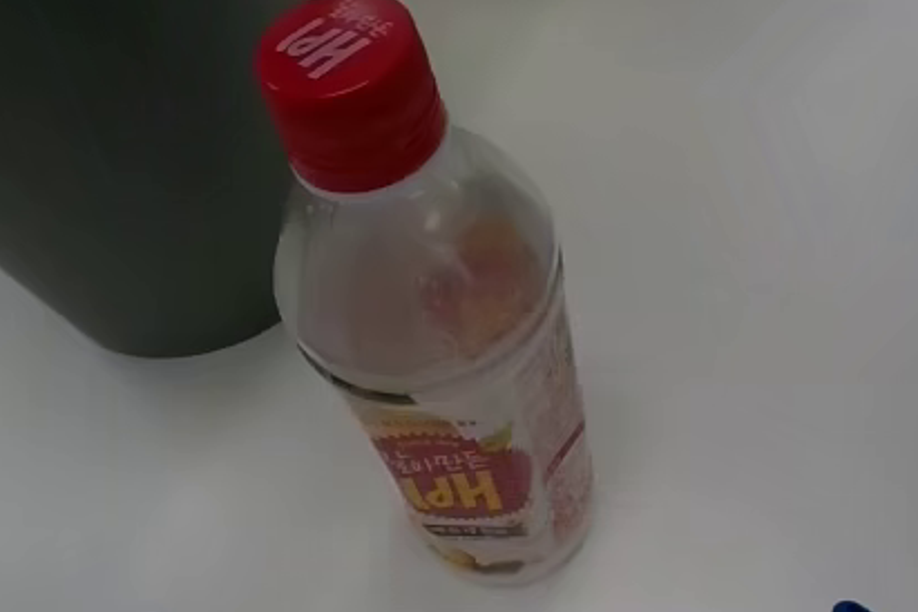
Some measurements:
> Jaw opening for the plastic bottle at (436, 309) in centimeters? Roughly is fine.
6
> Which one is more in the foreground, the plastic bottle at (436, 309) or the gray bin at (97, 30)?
plastic bottle
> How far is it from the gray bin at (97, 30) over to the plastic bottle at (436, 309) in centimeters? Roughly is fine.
14
